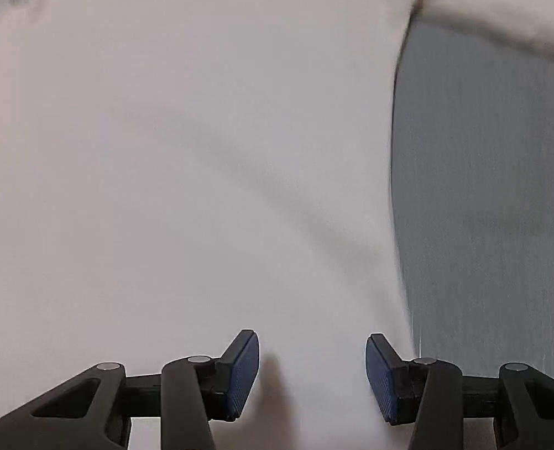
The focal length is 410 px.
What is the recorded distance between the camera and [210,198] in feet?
0.859

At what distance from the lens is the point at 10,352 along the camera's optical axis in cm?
23.6

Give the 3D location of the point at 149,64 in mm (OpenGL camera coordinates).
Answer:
(-114, 141, -334)

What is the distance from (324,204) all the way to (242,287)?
0.070 m

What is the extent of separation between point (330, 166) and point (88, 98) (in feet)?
0.738

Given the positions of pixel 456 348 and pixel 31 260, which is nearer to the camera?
pixel 456 348

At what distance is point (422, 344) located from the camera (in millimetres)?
200

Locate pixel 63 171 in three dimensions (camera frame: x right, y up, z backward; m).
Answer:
(-0.170, 0.044, -0.296)

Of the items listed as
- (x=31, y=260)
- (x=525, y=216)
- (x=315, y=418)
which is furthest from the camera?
(x=31, y=260)

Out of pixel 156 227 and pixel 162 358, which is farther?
pixel 156 227

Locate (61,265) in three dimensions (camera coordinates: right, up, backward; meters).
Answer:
(-0.149, -0.026, -0.257)

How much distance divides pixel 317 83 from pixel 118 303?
207mm

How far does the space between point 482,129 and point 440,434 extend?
25.3cm

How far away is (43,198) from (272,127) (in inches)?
7.26

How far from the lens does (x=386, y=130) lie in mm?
269

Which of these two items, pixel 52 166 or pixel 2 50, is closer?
pixel 52 166

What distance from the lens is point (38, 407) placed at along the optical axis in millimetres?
68

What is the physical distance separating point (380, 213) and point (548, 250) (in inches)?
4.25

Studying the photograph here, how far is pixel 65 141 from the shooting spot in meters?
0.310

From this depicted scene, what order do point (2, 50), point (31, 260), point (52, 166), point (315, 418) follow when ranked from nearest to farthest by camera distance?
point (315, 418)
point (31, 260)
point (52, 166)
point (2, 50)

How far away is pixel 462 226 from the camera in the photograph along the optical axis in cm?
22.9

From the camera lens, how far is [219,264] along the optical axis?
0.240 metres

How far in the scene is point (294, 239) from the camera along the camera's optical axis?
240mm
